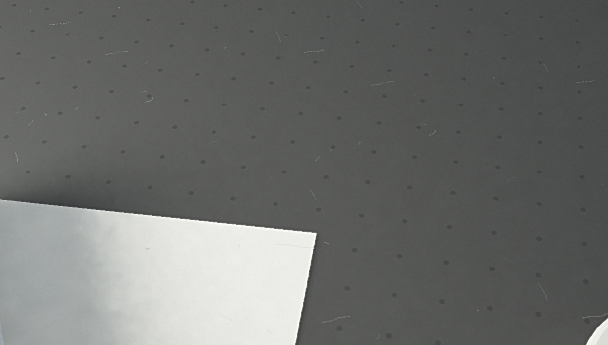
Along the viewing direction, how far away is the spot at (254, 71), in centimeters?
61.8
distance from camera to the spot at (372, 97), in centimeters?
59.6
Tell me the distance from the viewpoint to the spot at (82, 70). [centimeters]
62.4
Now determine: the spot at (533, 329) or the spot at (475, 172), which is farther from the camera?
spot at (475, 172)
